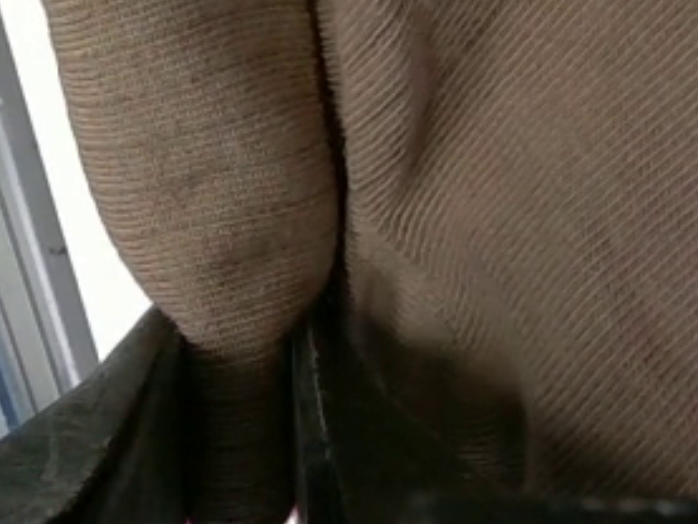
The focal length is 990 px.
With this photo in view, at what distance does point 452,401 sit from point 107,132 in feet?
0.181

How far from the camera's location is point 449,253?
11.9 cm

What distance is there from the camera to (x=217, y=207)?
12.0 cm

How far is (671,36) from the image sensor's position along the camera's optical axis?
89 mm

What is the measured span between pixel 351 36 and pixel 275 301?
35mm

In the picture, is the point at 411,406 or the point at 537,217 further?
the point at 411,406

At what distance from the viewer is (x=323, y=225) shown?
0.126 meters

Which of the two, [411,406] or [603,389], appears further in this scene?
[411,406]

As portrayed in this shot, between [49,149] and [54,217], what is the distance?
0.080ft

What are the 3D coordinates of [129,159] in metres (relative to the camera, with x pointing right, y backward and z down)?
(-0.027, -0.121, -0.013)

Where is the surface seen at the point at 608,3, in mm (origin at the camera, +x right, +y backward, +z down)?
(24, -92, -24)

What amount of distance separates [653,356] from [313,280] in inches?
1.73

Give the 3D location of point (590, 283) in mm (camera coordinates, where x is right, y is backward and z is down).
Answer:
(25, -106, 2)

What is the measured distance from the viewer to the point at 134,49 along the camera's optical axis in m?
0.115

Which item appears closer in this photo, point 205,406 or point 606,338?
point 606,338

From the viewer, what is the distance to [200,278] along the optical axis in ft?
0.402

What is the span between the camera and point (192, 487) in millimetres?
131

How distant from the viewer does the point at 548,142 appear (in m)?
0.103

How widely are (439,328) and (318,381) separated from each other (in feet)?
0.077

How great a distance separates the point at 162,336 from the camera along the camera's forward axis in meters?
0.123

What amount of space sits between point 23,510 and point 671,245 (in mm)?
63
